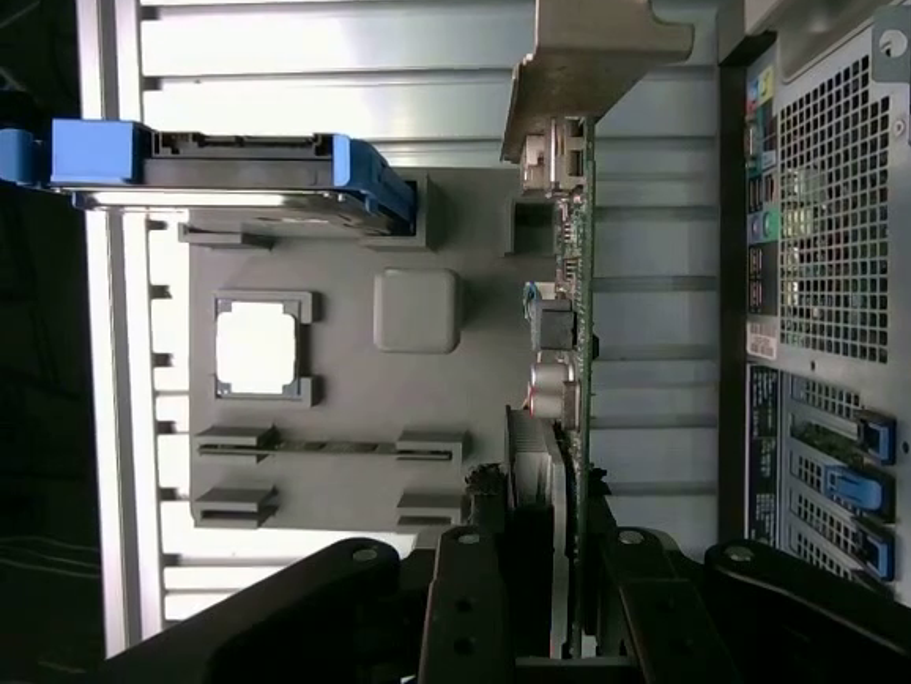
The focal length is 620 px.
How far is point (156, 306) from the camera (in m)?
0.358
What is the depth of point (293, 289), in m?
0.346
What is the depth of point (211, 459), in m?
0.326
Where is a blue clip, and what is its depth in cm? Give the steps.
Position in the image: (96, 152)
Edges: (52, 152), (142, 152)
Apparent span = 142 - 52 = 90 px
Real span ≈ 2.7 cm
Depth = focal length × real span / apparent span = 620 × 2.7 / 90 = 18.6 cm
